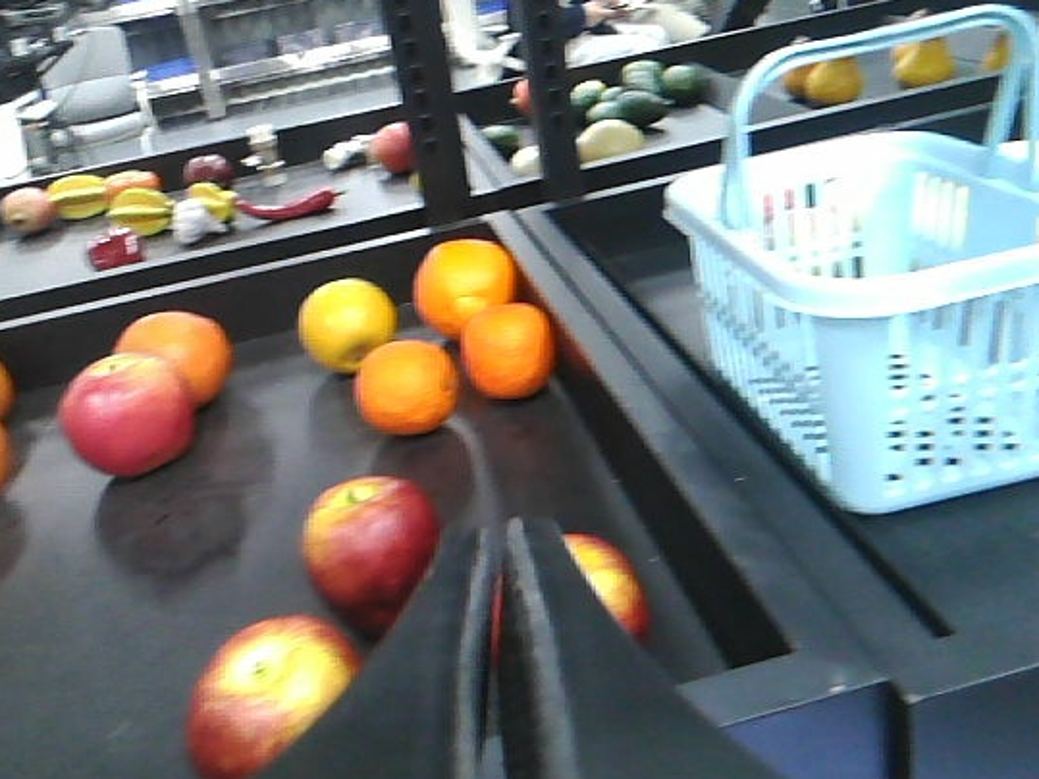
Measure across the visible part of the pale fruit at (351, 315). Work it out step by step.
Actual size ≈ 8.6 cm
Edge pixels: (309, 353), (381, 289)
Size in the image = sqrt((381 - 309)^2 + (353 - 289)^2) = 96 px
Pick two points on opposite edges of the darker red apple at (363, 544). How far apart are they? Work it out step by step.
Actual size ≈ 7.5 cm
Edge pixels: (328, 599), (407, 480)
Size in the image = sqrt((407 - 328)^2 + (599 - 480)^2) = 143 px
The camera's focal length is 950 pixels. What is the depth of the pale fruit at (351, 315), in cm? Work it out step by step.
Distance = focal length * actual size / size in the image = 950 * 8.6 / 96 = 85.1 cm
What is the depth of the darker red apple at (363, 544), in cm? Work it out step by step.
Distance = focal length * actual size / size in the image = 950 * 7.5 / 143 = 49.8 cm
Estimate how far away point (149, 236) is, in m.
1.477
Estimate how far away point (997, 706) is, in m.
0.345
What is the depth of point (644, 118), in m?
1.515
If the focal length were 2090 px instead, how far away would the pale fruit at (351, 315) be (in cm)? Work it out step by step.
Distance = focal length * actual size / size in the image = 2090 * 8.6 / 96 = 187.2 cm
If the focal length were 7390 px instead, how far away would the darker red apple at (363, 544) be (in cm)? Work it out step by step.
Distance = focal length * actual size / size in the image = 7390 * 7.5 / 143 = 387.6 cm
